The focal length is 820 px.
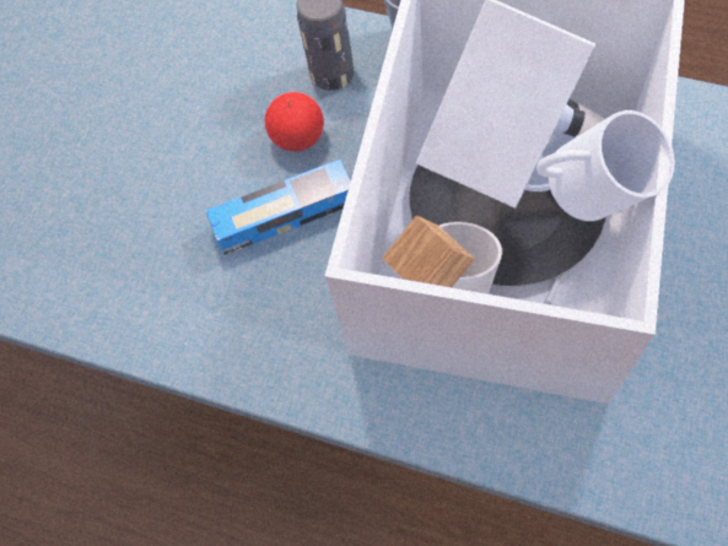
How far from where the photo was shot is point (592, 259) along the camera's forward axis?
0.982m

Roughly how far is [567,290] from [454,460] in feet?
0.803

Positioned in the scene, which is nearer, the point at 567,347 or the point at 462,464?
the point at 567,347

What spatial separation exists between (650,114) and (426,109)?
307mm

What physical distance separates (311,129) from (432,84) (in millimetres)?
184

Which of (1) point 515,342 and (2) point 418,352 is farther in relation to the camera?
(2) point 418,352

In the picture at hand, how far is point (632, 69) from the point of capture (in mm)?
979

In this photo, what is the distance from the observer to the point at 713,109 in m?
1.061

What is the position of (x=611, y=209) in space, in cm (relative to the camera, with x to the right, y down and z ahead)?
(24.5, -6.3, 80.0)

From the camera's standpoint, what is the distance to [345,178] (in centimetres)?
101.6

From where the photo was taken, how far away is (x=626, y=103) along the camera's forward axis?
1.039m

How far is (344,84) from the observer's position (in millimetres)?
1116

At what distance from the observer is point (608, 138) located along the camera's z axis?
2.735ft

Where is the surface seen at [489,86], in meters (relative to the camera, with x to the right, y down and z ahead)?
(0.129, -0.193, 0.841)

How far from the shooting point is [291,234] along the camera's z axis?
1.036 metres

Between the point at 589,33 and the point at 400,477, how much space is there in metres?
0.876

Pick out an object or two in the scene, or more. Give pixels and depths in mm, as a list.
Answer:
- jar (325, 37): 1025 mm
- box (280, 207): 1006 mm
- cube (427, 255): 796 mm
